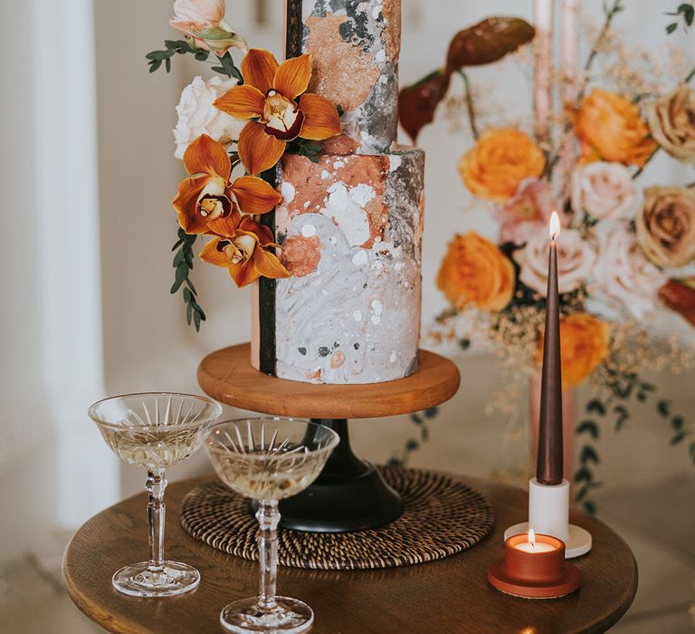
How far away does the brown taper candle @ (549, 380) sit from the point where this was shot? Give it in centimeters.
Approximately 163.1 cm.

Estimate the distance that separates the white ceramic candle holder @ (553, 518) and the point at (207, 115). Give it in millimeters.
They're about 581 mm apart.

